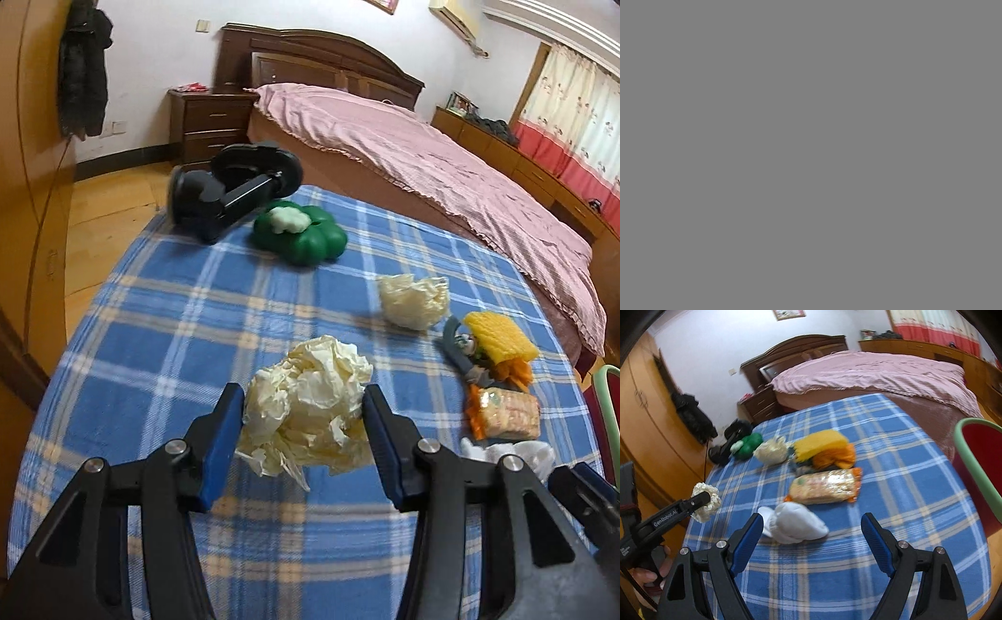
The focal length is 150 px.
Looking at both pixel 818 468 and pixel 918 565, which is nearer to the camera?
pixel 918 565

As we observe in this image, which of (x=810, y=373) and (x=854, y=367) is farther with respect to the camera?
(x=810, y=373)

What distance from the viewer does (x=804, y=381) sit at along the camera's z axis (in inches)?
44.85

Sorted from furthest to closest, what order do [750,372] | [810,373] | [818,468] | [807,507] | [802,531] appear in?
1. [750,372]
2. [810,373]
3. [818,468]
4. [807,507]
5. [802,531]

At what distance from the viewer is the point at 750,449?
33.6 cm

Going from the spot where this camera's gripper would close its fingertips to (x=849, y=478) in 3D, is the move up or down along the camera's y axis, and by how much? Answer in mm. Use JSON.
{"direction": "up", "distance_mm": 33}

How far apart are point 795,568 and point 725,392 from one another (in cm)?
211.7

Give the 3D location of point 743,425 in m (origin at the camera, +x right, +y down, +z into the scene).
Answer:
(-0.206, -0.153, 0.394)

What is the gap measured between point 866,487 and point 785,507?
10.9cm

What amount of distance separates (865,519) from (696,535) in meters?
0.337

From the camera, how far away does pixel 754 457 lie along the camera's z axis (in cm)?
33.4

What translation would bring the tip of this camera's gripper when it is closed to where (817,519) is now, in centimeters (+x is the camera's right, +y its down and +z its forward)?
(0.5, 0.8, 1.7)

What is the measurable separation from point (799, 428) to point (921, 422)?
60.8 cm

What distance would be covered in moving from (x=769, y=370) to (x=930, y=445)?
2113 mm

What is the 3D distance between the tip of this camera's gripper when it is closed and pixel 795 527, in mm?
21

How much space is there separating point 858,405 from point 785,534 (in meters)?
0.350

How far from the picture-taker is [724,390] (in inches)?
56.57

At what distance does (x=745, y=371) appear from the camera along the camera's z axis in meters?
1.461

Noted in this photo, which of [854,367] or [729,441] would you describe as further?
[854,367]

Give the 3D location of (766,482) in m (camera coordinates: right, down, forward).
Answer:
(-0.083, 0.011, 0.260)

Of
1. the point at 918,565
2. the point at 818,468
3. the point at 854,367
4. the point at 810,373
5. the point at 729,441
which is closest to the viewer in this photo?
the point at 918,565

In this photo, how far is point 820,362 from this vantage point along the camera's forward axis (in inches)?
60.12

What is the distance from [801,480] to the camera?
0.202 metres

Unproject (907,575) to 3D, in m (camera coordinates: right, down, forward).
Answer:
(0.046, 0.048, 0.047)

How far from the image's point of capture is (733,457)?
385 millimetres

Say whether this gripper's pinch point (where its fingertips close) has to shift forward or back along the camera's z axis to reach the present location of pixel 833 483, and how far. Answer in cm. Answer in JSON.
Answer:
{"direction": "forward", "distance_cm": 5.5}

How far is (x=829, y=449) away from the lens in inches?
8.32
